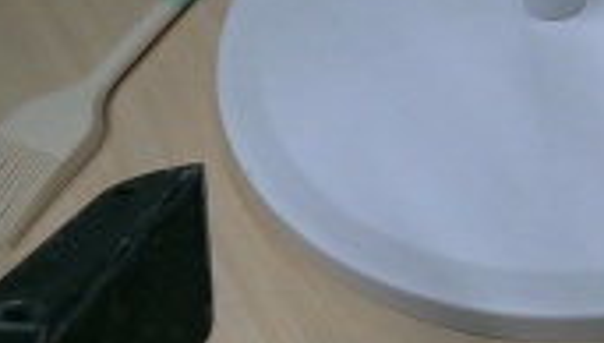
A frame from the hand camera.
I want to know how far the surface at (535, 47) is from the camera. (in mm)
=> Roughly 212 mm.
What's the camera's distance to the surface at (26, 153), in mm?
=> Roughly 245 mm.
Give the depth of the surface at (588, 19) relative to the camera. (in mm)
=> Roughly 213 mm.
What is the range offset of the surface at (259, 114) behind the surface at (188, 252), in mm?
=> Roughly 134 mm.
